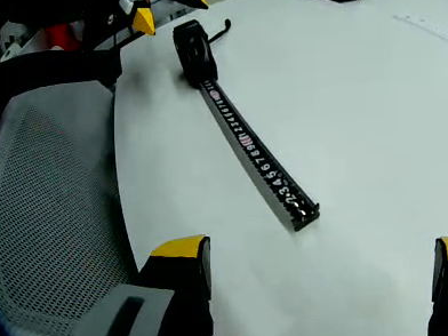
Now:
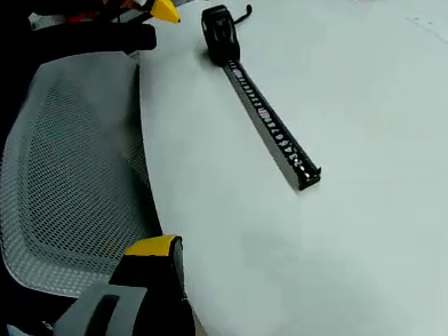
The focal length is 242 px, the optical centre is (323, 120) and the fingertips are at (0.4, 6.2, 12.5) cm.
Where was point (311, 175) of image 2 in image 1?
[308, 212]
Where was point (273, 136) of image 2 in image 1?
[258, 167]
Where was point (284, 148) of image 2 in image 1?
[271, 180]
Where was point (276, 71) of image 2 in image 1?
[258, 89]
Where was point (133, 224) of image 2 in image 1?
[112, 277]
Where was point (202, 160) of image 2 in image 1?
[180, 200]
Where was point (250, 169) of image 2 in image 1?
[235, 209]
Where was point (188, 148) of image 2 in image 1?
[166, 184]
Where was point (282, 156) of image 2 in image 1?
[270, 190]
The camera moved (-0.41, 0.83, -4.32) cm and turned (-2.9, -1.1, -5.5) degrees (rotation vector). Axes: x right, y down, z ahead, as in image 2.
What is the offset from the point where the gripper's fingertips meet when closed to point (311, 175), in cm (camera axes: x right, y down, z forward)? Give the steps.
Match in image 1: (308, 212)
Lens distortion: too large to triangulate
Estimated depth ~ 22.4 cm
Right of the camera = (x - centre x) * depth / focal length = (311 - 323) * 22.4 / 242 = -1.1 cm
Down from the camera = (y - centre y) * depth / focal length = (175 - 120) * 22.4 / 242 = 5.1 cm
From the fingertips = (right, down, depth) - fingertips = (-1.1, 5.1, 22.4) - (0.4, 6.2, 12.5) = (-1.5, -1.1, 9.9) cm
Between the fingers? no
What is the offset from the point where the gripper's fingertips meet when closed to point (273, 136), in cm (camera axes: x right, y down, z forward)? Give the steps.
Match in image 1: (258, 167)
Lens distortion: too large to triangulate
Estimated depth ~ 25.5 cm
Right of the camera = (x - centre x) * depth / focal length = (273 - 323) * 25.5 / 242 = -5.3 cm
Down from the camera = (y - centre y) * depth / focal length = (136 - 120) * 25.5 / 242 = 1.7 cm
From the fingertips = (right, down, depth) - fingertips = (-5.3, 1.7, 25.5) - (0.4, 6.2, 12.5) = (-5.7, -4.5, 13.0) cm
Between the fingers? no
